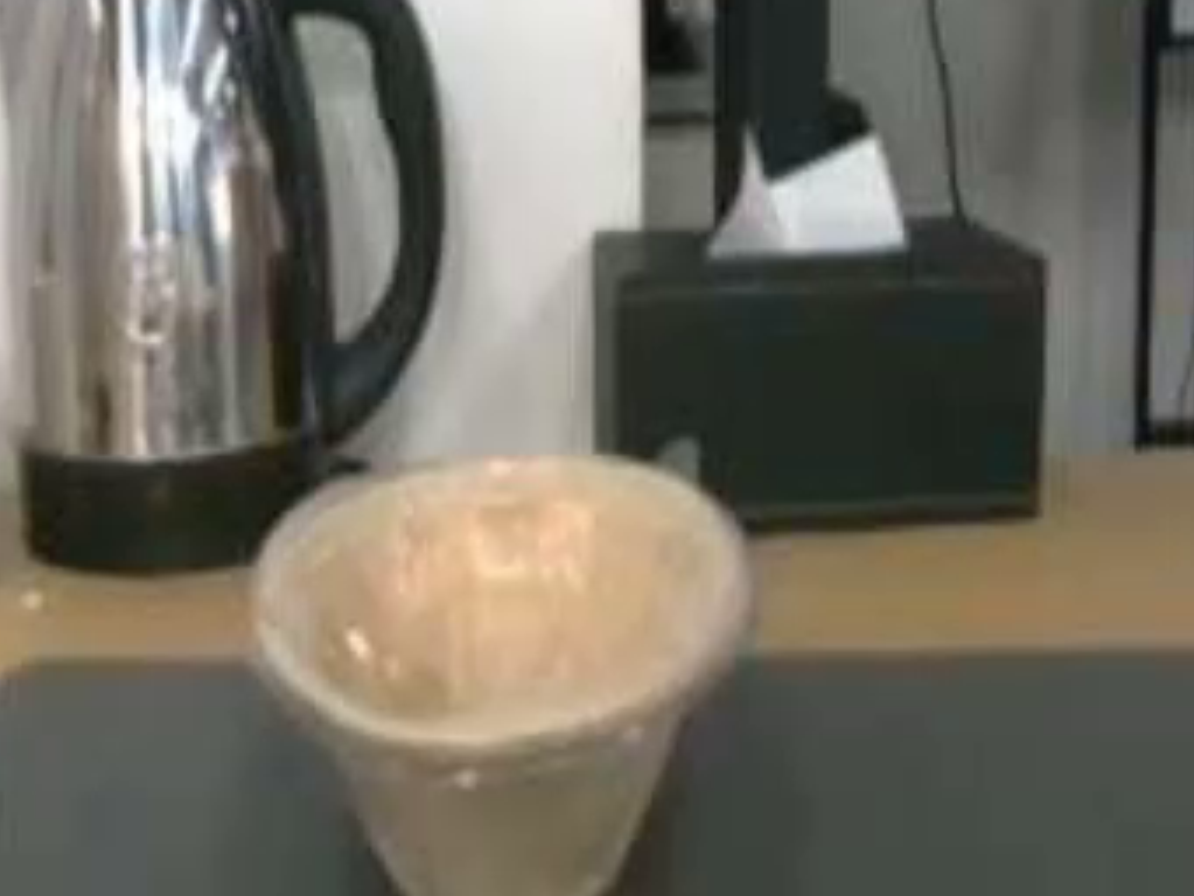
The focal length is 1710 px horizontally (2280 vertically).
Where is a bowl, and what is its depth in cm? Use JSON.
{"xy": [502, 635], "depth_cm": 57.9}
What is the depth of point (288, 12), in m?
0.790
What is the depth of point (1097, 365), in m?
2.877
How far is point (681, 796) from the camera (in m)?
0.547
